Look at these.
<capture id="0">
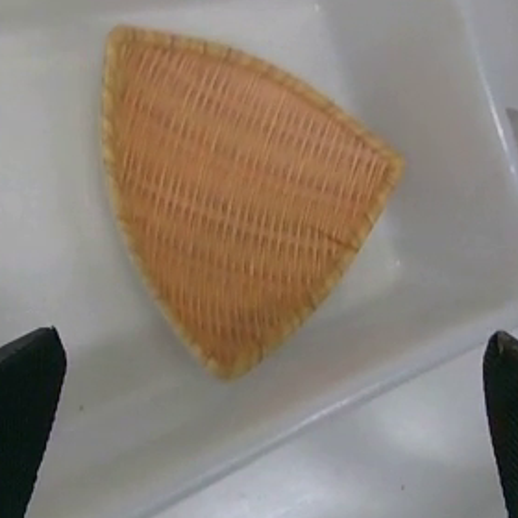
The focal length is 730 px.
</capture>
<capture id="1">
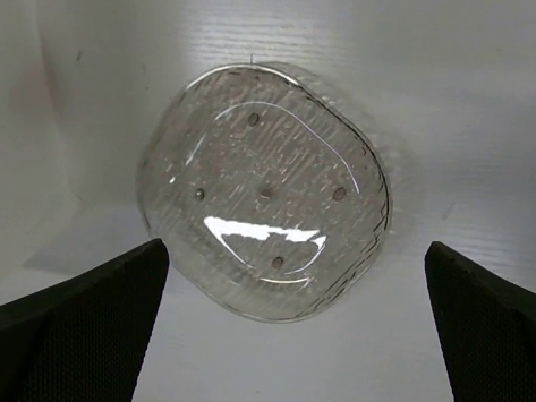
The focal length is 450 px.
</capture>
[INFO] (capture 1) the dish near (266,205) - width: 0.154 m
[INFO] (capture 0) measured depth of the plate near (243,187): 0.502 m
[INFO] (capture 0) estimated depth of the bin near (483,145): 0.490 m
